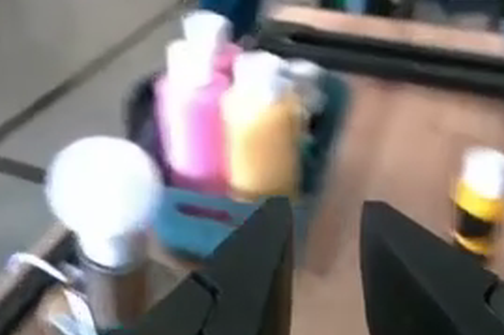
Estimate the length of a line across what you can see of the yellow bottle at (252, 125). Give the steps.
True size ~ 5.2 cm
Edges: (225, 128), (301, 121)
Apparent size = sqrt((301 - 225)**2 + (128 - 121)**2) = 76 px
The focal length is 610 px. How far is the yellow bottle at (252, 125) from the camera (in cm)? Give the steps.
Distance = focal length * true size / apparent size = 610 * 5.2 / 76 = 41.7 cm
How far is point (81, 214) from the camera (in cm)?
32.6
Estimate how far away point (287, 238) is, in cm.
8.9
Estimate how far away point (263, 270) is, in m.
0.08
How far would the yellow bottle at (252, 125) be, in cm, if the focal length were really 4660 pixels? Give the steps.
Distance = focal length * true size / apparent size = 4660 * 5.2 / 76 = 318.8 cm
